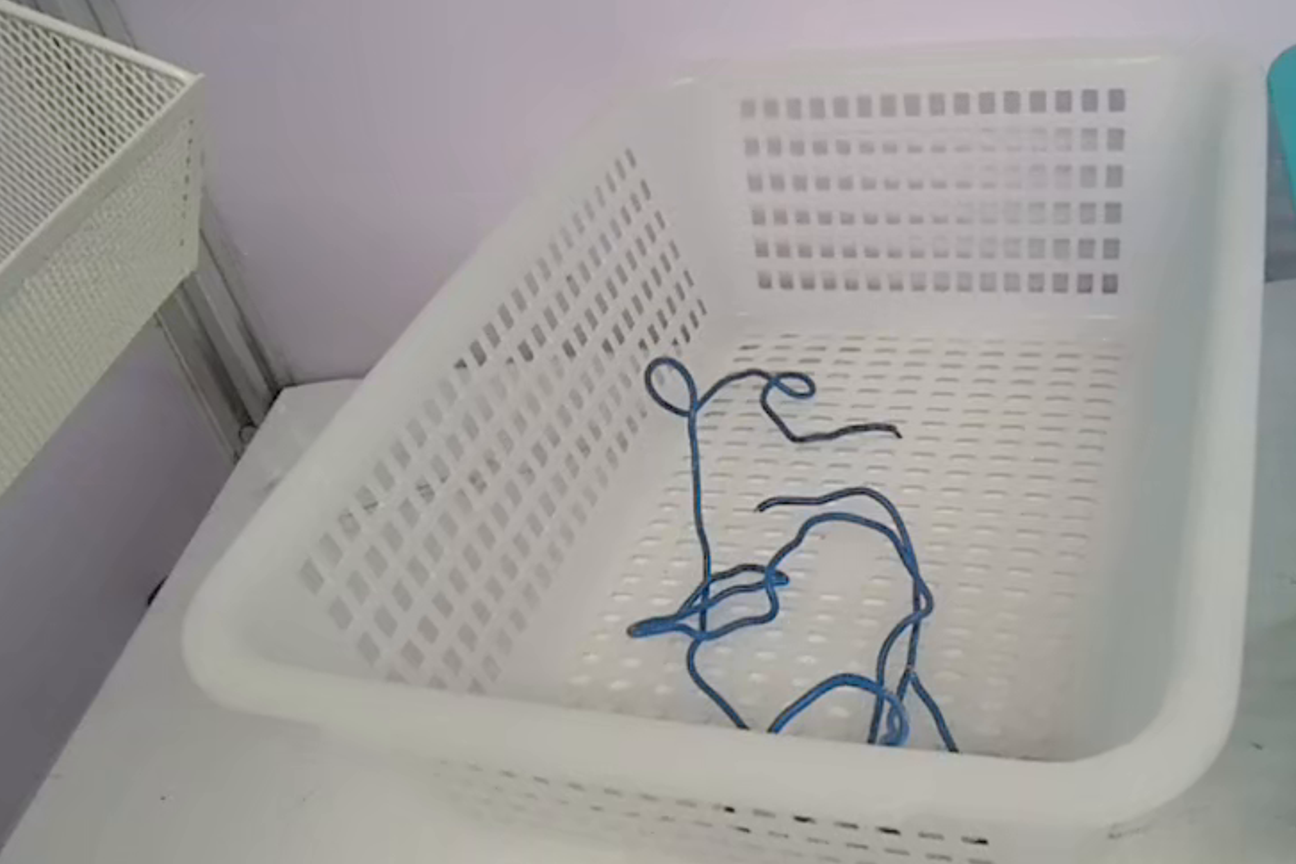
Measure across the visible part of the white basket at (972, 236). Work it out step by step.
Real size ≈ 26.2 cm
Edge pixels: (328, 427), (1250, 482)
Size in the image = sqrt((1250 - 328)^2 + (482 - 427)^2) = 924 px
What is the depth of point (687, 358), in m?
0.530
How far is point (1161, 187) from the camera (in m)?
0.478
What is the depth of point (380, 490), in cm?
36.8
